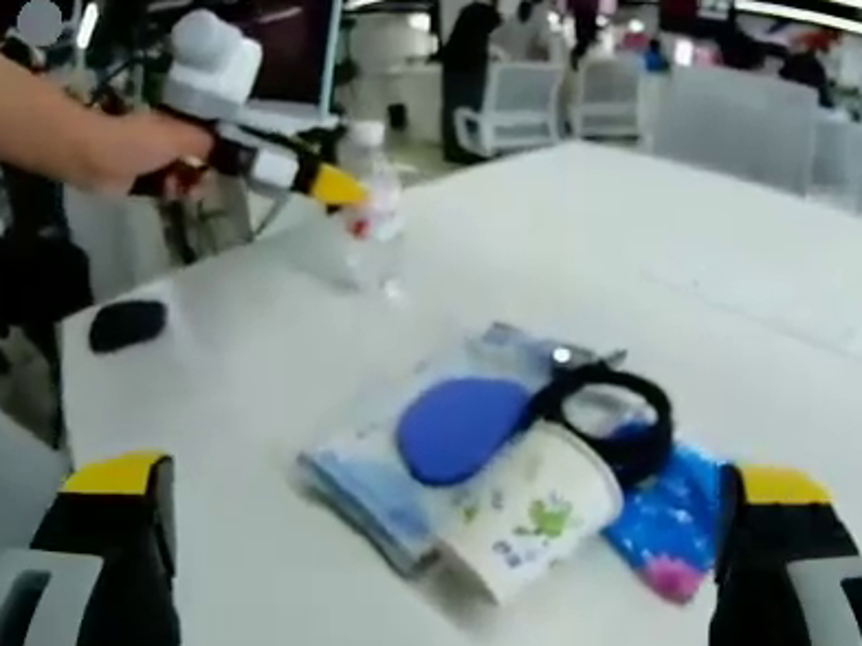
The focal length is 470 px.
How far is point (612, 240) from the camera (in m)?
0.594
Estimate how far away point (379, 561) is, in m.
0.222
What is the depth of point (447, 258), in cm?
56.6
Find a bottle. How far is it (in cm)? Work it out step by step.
Position in the image: (370, 220)
Edge pixels: (368, 121), (375, 290)
Span in pixels = sqrt((375 - 368)^2 + (290 - 121)^2) = 169 px
True span ≈ 17.5 cm
Distance = focal length * true span / span in pixels = 470 * 17.5 / 169 = 48.7 cm
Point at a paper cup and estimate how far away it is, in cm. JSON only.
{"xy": [546, 495], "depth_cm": 19.6}
